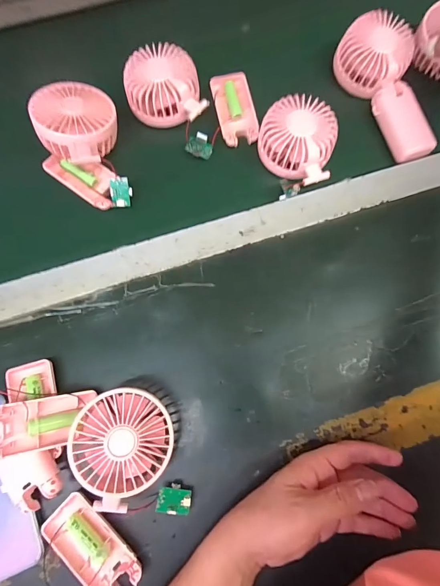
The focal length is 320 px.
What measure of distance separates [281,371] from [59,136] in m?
0.343

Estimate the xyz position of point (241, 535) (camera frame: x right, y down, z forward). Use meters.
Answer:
(0.018, 0.199, 0.262)

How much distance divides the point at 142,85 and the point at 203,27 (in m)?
0.259

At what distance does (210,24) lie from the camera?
525 mm

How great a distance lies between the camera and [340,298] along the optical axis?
1.191ft

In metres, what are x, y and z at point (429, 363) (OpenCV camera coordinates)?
(0.225, 0.076, 0.344)

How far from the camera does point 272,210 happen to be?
0.374 m

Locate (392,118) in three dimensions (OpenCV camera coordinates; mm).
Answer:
(208, -210, 385)

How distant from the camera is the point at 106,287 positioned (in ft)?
1.160

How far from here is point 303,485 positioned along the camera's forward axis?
270 mm

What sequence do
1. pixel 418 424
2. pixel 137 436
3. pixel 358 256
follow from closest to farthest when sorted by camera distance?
1. pixel 137 436
2. pixel 418 424
3. pixel 358 256

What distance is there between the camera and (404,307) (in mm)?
358

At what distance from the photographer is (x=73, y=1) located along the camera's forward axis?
0.447m

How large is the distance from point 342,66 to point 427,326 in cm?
33.5

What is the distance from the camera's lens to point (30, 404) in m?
0.292

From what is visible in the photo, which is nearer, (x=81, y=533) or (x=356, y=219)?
(x=81, y=533)

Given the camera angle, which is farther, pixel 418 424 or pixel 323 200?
pixel 323 200

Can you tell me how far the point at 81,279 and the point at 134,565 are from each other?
0.918 feet

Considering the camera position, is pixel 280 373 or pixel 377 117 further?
pixel 377 117

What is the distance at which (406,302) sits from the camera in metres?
0.361

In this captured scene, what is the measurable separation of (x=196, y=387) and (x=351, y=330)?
0.590 feet

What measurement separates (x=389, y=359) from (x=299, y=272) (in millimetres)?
133

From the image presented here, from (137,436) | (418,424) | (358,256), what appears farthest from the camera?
(358,256)
